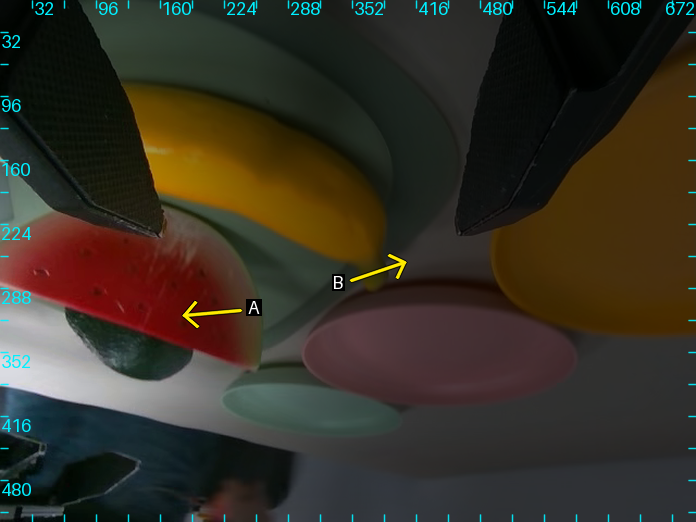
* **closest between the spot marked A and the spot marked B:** spot marked A
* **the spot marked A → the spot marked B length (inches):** 4.6
